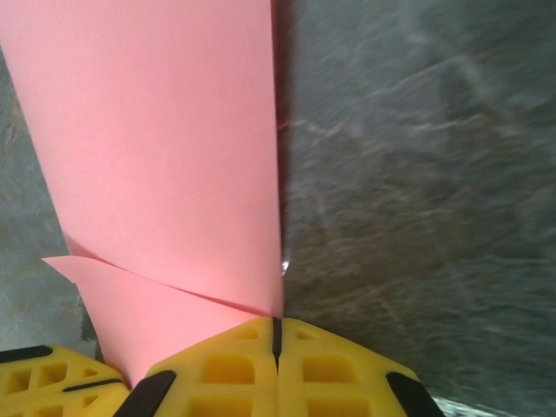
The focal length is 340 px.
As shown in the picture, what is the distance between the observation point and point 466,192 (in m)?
0.058

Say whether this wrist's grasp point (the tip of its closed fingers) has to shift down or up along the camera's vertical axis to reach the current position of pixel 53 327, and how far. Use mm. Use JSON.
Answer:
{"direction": "down", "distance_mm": 31}

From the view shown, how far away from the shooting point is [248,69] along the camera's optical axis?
0.232 feet

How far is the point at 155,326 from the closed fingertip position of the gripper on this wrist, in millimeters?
59

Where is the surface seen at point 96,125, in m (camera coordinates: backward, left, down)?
(-0.102, 0.056, -0.024)

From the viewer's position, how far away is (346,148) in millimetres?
66

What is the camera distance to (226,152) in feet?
0.266

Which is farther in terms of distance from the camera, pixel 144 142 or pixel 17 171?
pixel 17 171

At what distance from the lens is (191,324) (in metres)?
0.114

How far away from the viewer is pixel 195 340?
116mm

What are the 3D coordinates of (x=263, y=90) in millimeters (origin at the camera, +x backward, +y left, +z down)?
(-71, 4, -24)

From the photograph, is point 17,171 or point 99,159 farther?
point 17,171

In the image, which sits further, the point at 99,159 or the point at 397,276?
the point at 99,159

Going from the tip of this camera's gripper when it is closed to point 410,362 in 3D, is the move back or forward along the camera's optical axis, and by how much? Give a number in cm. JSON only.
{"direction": "back", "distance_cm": 1.7}

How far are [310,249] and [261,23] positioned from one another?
4.9 cm

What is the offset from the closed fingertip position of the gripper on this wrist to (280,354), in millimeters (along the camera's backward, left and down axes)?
(24, 1, -5)

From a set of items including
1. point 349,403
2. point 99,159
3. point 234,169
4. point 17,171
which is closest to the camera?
point 349,403

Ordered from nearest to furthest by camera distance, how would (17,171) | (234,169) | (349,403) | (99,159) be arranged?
1. (349,403)
2. (234,169)
3. (99,159)
4. (17,171)

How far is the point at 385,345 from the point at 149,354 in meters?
0.100

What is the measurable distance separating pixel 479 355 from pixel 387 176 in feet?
0.134

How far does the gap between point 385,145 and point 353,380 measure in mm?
46

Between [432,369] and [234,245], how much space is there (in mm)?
55

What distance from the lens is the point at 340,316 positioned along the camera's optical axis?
3.22 inches

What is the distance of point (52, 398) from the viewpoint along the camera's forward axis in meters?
0.137

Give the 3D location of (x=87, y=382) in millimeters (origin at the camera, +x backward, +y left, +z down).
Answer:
(-146, 84, 77)

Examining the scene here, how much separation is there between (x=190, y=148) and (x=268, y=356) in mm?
53

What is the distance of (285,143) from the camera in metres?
0.073
